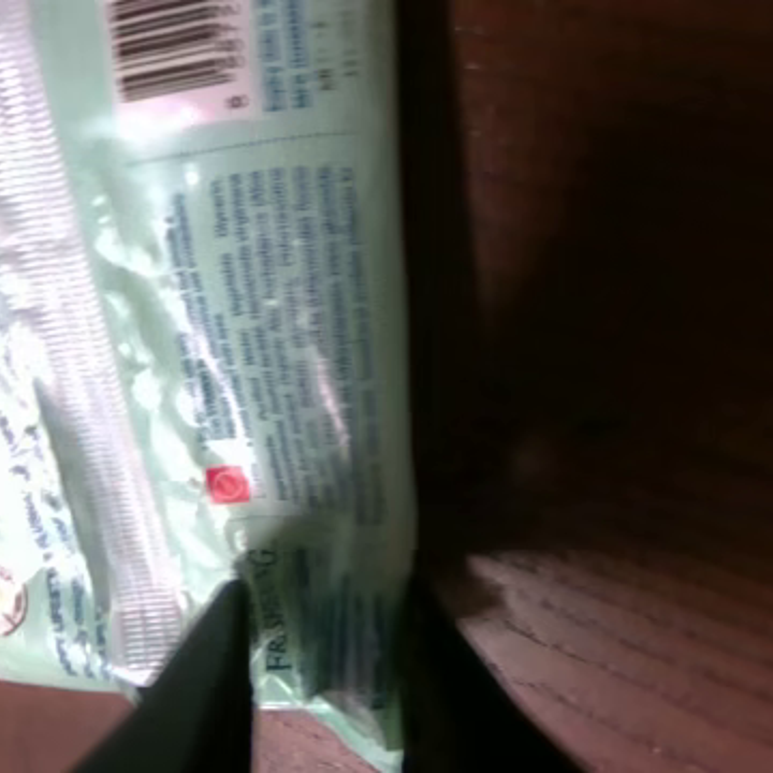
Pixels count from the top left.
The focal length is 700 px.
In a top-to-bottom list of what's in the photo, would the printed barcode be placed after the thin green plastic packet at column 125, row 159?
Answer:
no
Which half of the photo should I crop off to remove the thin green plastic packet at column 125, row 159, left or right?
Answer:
left
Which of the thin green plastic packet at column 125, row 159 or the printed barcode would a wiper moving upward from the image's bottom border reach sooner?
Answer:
the thin green plastic packet
